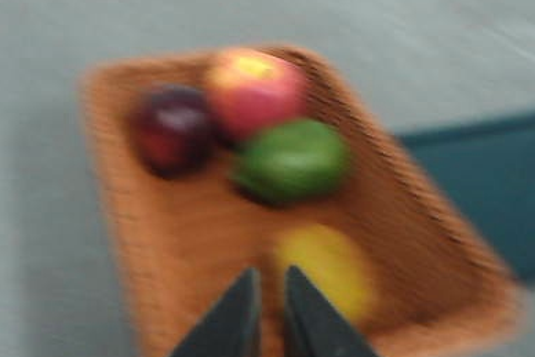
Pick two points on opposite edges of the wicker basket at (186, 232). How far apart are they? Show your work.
Actual size ≈ 19.4 cm
Edge pixels: (119, 255), (423, 175)
Apparent size = sqrt((423 - 119)^2 + (255 - 175)^2) = 314 px
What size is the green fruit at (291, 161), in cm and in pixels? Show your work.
Actual size ≈ 8.3 cm
Edge pixels: (231, 176), (346, 148)
Apparent size = sqrt((346 - 231)^2 + (176 - 148)^2) = 118 px
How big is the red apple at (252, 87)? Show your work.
Actual size ≈ 7.0 cm
Edge pixels: (211, 105), (297, 68)
Apparent size = sqrt((297 - 211)^2 + (105 - 68)^2) = 94 px
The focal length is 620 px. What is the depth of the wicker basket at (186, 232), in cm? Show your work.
Depth = focal length * actual size / apparent size = 620 * 19.4 / 314 = 38.3 cm
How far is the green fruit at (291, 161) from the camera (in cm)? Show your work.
Depth = focal length * actual size / apparent size = 620 * 8.3 / 118 = 43.6 cm
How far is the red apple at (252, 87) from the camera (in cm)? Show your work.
Depth = focal length * actual size / apparent size = 620 * 7.0 / 94 = 46.2 cm
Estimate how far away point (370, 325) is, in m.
0.371
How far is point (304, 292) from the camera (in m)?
0.109
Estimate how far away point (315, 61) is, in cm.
51.0
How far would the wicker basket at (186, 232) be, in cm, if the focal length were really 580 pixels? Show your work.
Depth = focal length * actual size / apparent size = 580 * 19.4 / 314 = 35.8 cm
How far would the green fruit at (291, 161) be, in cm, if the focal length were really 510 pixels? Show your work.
Depth = focal length * actual size / apparent size = 510 * 8.3 / 118 = 35.9 cm
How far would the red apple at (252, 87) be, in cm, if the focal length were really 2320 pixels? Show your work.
Depth = focal length * actual size / apparent size = 2320 * 7.0 / 94 = 172.8 cm
